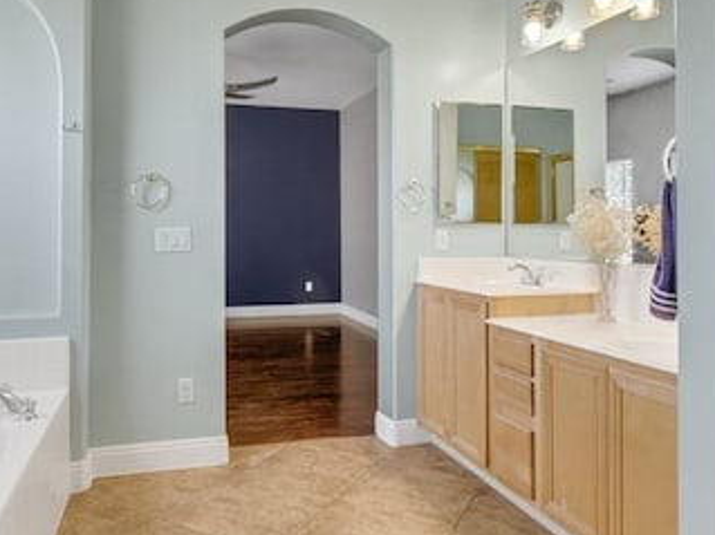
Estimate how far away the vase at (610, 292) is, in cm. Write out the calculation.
Endpoints: (609, 263), (609, 323)
Actual span ~ 25.4 cm
Span in the image = 323 - 263 = 60 px
Focal length ~ 570 px
Depth = focal length * actual span / span in the image = 570 * 25.4 / 60 = 241.3 cm
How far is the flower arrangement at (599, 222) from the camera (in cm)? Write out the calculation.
Endpoints: (598, 190), (598, 264)
Actual span ~ 31.7 cm
Span in the image = 264 - 190 = 74 px
Depth = focal length * actual span / span in the image = 570 * 31.7 / 74 = 244.2 cm
